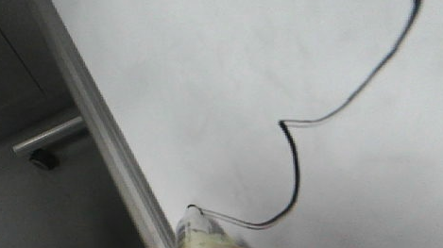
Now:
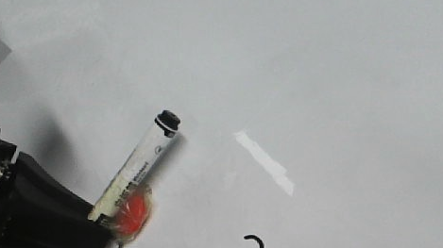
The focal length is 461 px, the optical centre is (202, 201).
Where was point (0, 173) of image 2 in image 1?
moved
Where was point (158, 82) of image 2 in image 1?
out of view
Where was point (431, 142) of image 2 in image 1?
out of view
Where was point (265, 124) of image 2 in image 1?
out of view
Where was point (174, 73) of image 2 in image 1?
out of view
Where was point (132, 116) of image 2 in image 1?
out of view
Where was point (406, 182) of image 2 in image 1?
out of view
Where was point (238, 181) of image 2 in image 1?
out of view
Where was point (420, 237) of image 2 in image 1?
out of view
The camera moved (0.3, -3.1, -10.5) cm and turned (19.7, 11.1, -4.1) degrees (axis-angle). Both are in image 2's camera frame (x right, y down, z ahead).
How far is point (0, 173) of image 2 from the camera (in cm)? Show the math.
Same point in image 1: it moved, so can't triangulate
Depth by eye ~ 27.5 cm
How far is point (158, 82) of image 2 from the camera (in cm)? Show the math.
Same point in image 1: out of view, so can't triangulate
Depth by eye ~ 33.8 cm
